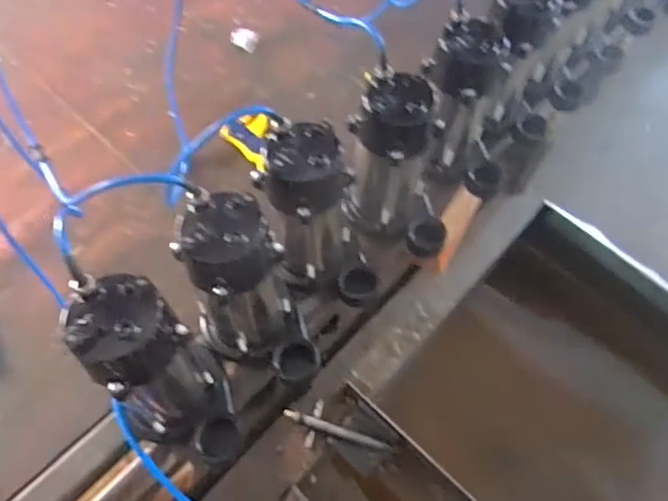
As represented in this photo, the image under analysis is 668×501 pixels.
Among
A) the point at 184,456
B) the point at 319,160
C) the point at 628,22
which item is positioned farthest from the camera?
the point at 628,22

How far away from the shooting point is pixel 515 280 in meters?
0.978

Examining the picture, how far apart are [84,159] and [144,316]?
0.438m

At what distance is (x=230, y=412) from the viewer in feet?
2.110

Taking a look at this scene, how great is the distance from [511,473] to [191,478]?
0.618 metres

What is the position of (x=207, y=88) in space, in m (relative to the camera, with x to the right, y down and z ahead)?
(-0.211, -0.271, 0.909)

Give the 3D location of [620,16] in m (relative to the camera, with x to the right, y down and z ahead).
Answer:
(0.537, -0.439, 1.019)

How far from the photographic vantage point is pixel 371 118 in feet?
2.080

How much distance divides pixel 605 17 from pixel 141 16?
841 millimetres

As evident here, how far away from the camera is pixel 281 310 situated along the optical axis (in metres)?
0.680

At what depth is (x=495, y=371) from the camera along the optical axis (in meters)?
1.021

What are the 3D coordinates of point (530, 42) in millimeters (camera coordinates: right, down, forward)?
(267, -284, 740)

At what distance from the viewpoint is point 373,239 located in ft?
2.588

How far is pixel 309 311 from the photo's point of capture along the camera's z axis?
0.735 meters

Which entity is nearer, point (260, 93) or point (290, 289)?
point (290, 289)

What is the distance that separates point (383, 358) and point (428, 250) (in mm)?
158

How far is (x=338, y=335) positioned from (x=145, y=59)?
81.2cm

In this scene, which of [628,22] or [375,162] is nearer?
[375,162]

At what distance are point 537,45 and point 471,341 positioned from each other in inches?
21.22

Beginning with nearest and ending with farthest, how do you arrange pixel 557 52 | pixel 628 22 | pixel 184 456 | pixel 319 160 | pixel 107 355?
1. pixel 107 355
2. pixel 319 160
3. pixel 184 456
4. pixel 557 52
5. pixel 628 22

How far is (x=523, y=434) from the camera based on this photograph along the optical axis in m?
0.982

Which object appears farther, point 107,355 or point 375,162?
point 375,162

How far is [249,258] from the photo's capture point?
0.537m
